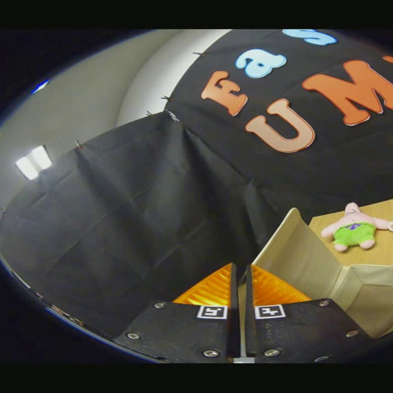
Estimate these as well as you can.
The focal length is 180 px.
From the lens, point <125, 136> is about 88.4 centimeters away.
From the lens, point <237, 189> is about 100.8 centimeters away.
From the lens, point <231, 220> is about 98.4 centimeters away.
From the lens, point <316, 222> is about 65.3 centimeters away.
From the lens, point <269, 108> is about 65.0 centimeters away.
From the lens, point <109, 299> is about 64.0 centimeters away.
